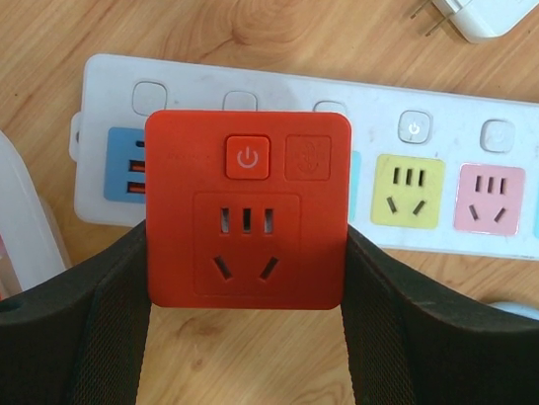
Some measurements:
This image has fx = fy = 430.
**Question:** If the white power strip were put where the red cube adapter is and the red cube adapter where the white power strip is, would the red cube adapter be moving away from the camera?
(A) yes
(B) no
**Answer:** (A) yes

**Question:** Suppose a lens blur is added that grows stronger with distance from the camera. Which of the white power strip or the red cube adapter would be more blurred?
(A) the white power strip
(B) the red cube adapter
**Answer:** (A) the white power strip

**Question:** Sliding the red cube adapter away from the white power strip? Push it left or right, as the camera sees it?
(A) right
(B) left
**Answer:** (B) left

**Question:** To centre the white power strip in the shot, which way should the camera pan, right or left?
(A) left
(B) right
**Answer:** (B) right

